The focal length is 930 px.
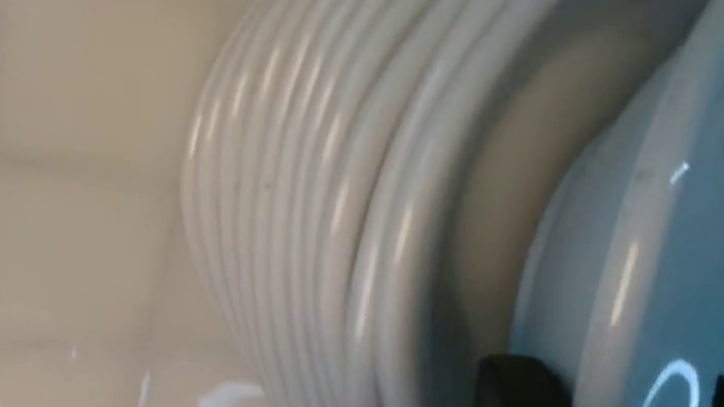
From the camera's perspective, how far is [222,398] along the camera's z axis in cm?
22.7

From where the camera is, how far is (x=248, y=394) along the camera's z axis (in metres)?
0.23

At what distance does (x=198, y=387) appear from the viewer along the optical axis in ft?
0.73

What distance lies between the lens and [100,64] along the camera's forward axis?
0.18 meters

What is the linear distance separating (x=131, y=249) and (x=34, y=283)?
0.85 inches

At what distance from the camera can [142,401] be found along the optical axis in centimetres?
21.5

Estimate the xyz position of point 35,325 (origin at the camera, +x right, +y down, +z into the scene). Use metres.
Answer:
(-0.069, 0.026, 0.195)

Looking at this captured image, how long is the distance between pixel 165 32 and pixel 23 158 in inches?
1.51

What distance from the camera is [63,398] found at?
204 mm

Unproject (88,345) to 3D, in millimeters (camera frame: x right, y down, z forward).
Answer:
(-61, 31, 203)

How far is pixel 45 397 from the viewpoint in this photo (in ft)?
0.66

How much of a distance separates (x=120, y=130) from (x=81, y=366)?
0.179 ft

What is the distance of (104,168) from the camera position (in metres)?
0.19

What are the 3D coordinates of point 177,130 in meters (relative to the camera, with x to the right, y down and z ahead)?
(-0.039, -0.016, 0.196)

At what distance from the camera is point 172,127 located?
0.20 metres
